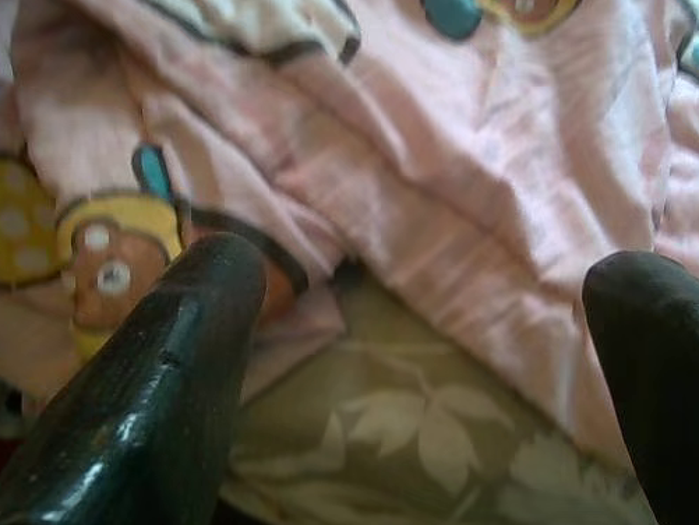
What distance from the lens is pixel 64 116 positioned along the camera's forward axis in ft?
0.962

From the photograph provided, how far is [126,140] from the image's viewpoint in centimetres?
28.8

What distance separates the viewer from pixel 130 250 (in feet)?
0.855

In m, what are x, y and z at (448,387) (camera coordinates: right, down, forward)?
(0.054, 0.067, 0.303)

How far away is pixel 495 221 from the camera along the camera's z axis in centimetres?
30.0

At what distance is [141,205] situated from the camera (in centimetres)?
27.1

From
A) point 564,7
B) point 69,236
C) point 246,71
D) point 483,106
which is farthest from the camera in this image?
point 564,7

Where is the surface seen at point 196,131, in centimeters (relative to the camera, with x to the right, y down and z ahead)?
(-7.8, -6.7, 29.2)

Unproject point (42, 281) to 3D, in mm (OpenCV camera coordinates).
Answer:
(-152, 9, 289)

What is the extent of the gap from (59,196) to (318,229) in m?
0.123

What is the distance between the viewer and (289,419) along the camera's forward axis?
0.327 metres

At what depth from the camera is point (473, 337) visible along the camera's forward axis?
0.961ft

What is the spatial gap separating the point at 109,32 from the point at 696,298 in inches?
12.70

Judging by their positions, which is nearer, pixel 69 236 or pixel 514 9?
pixel 69 236

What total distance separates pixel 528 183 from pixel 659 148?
9.4 cm

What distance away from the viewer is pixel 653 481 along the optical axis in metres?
0.079

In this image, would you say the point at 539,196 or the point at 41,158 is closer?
the point at 41,158

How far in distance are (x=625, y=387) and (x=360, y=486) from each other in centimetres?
28.8

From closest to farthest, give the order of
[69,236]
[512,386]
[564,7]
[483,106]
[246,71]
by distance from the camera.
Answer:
[69,236]
[512,386]
[246,71]
[483,106]
[564,7]

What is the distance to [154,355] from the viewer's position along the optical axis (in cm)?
6.5

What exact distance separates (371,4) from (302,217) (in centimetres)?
20.4
